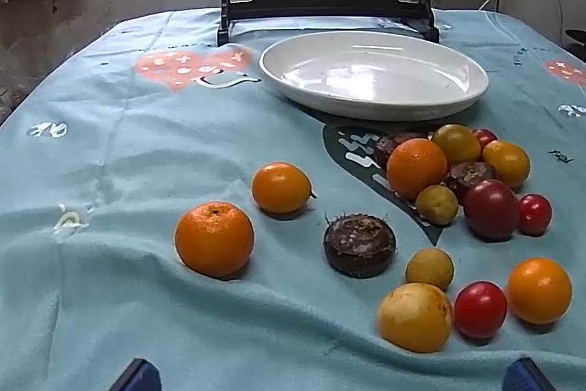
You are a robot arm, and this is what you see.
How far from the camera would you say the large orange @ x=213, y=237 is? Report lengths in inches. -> The camera is 8.8 in from the large orange @ x=213, y=237.
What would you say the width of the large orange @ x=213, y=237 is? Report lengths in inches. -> 1.8 in
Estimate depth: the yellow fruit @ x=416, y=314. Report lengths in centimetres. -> 19.2 cm.
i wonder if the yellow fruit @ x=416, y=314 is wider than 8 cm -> no
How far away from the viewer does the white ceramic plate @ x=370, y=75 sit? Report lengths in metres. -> Around 0.476 m.
